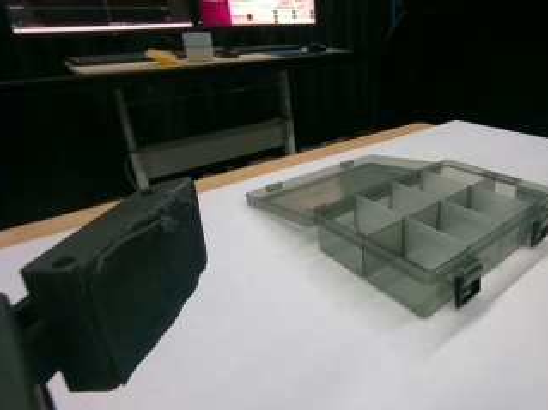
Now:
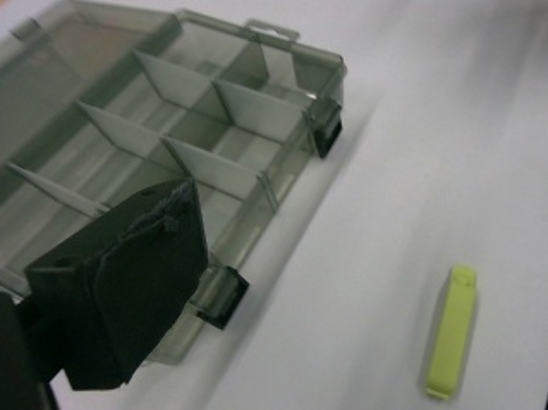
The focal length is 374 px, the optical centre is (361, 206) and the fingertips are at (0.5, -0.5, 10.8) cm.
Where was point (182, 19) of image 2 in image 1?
[444, 165]
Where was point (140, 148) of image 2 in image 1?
[387, 221]
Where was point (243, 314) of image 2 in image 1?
[471, 307]
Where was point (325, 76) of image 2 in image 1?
[538, 202]
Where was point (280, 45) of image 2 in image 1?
[510, 181]
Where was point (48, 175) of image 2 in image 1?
[338, 223]
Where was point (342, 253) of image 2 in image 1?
out of view
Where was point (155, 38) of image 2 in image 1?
[415, 174]
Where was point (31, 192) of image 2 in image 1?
[324, 230]
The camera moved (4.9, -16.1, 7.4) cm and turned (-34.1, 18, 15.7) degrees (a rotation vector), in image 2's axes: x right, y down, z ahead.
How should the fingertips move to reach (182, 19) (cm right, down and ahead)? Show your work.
Same point in image 1: (444, 165)
Lens distortion: small
Corrected for the turn = (444, 165) rotated by (34.1, -18, -15.7) degrees = (273, -119)
Parallax in y = -119 - 19 = -138 px
Pixels from centre = -119 - 206 = -325 px
Depth = (focal length × move down - pixels from centre × move ahead) / parallax = (374 × (-16.1) - (-325) × 7.4) / (-138) = (-6021.4 - (-2405)) / (-138) = -3616.4 / (-138) = 26.2 cm
Right of the camera = (x - centre x) × depth / focal length = (182 - 361) × 26.2 / 374 = -12.5 cm
Down from the camera = (y - centre y) × depth / focal length = (19 - 206) × 26.2 / 374 = -13.1 cm
From the fingertips = (right, down, depth) - fingertips = (-12.5, -13.1, 26.2) - (0.5, -0.5, 10.8) = (-13.0, -12.6, 15.4) cm
Is that point where the fingertips would close? no
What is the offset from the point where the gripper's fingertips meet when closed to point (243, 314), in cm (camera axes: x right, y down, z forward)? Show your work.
Same point in image 1: (471, 307)
Lens distortion: small
Corrected for the turn = (471, 307) rotated by (34.1, -18, -15.7) degrees = (342, 61)
Parallax in y = 61 - 314 = -253 px
Pixels from centre = 61 - 206 = -145 px
Depth = (focal length × move down - pixels from centre × move ahead) / parallax = (374 × (-16.1) - (-145) × 7.4) / (-253) = (-6021.4 - (-1073)) / (-253) = -4948.4 / (-253) = 19.6 cm
Right of the camera = (x - centre x) × depth / focal length = (243 - 361) × 19.6 / 374 = -6.2 cm
Down from the camera = (y - centre y) × depth / focal length = (314 - 206) × 19.6 / 374 = 5.7 cm
From the fingertips = (right, down, depth) - fingertips = (-6.2, 5.7, 19.6) - (0.5, -0.5, 10.8) = (-6.7, 6.2, 8.8) cm
Is that point where the fingertips would close? no
